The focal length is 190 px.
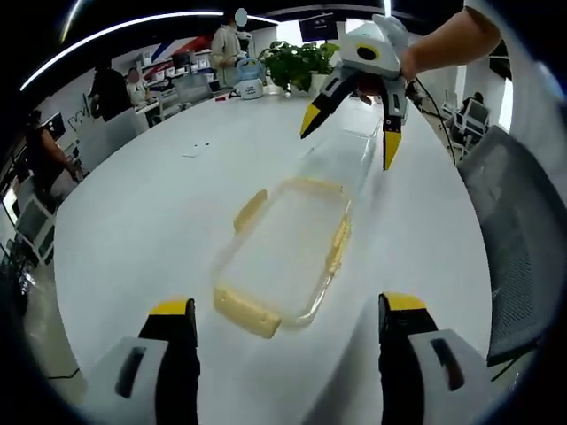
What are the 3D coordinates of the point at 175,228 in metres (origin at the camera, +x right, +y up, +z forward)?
(-0.151, -0.023, 0.222)

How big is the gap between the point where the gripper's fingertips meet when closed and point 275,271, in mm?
55

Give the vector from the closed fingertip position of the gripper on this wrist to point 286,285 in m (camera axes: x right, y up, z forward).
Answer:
(0.002, -0.019, 0.043)

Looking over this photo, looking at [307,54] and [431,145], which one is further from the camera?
[307,54]

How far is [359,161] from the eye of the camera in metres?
0.311

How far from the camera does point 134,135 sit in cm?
165.5

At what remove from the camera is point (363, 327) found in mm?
133

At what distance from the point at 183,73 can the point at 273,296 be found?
16.388 feet

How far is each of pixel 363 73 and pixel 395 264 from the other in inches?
9.74

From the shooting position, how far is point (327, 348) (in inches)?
4.87

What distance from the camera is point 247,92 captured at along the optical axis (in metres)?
0.713

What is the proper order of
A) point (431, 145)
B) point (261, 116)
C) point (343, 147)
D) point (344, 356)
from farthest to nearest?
point (261, 116) > point (431, 145) > point (343, 147) > point (344, 356)

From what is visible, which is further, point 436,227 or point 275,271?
point 436,227

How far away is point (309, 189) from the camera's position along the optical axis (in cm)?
25.7

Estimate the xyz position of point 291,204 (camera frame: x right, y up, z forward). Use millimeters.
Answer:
(5, 10, 242)

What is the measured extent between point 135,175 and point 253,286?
1.381 ft

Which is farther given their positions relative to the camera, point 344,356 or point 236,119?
point 236,119

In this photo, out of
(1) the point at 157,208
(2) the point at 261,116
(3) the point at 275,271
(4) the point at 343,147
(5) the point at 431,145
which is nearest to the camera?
(3) the point at 275,271

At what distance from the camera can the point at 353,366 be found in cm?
10.9

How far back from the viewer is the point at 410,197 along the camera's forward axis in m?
0.243

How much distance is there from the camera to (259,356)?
12.1cm

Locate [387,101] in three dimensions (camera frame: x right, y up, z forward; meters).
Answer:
(0.127, 0.141, 0.182)

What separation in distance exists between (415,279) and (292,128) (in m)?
0.402

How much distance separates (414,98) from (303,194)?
4.908 metres

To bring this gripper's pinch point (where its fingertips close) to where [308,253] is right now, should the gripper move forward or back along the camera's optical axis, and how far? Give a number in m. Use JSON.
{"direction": "forward", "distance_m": 0.066}

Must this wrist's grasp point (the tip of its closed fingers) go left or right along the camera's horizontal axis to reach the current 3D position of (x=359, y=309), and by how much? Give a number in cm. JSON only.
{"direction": "right", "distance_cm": 6.8}

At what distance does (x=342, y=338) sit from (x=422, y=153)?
427 mm
